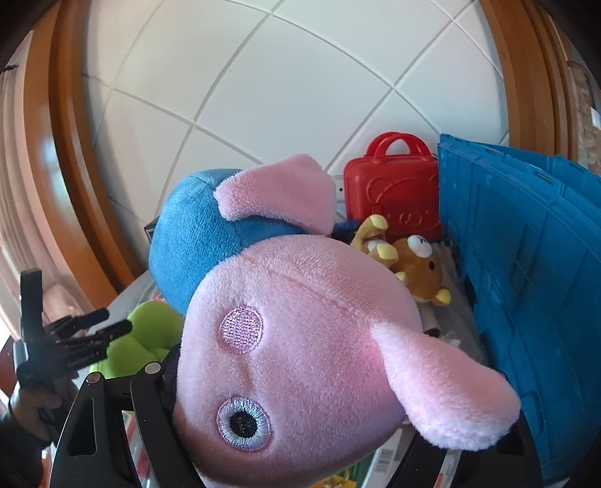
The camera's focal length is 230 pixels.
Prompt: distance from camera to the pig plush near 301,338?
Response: The range from the camera to the pig plush near 301,338 is 0.060 m.

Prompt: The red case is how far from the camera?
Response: The distance from the camera to the red case is 0.505 m.

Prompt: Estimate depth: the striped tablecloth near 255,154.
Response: I don't see any striped tablecloth in this image.

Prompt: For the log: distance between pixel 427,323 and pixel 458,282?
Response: The actual distance between pixel 427,323 and pixel 458,282 is close to 0.168 m.

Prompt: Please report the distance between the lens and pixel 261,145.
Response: The camera depth at pixel 261,145 is 0.608 m.

